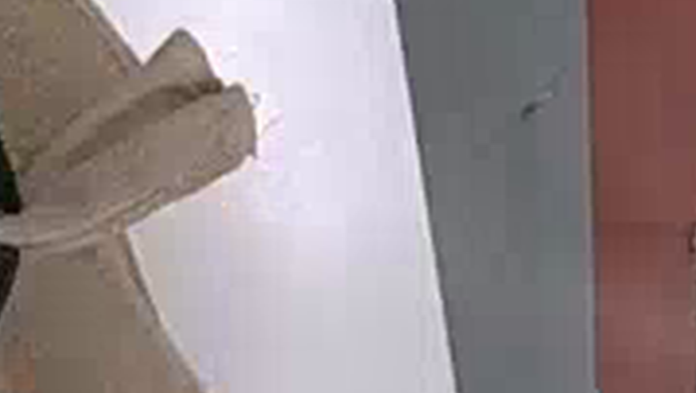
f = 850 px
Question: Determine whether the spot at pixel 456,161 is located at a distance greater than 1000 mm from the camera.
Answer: yes

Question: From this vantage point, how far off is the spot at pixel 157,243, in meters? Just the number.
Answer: 0.453

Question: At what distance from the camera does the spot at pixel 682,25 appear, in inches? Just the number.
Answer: 110.7

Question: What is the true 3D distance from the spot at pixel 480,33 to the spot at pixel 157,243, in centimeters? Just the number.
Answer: 166.9

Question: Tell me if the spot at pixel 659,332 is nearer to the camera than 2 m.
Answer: no

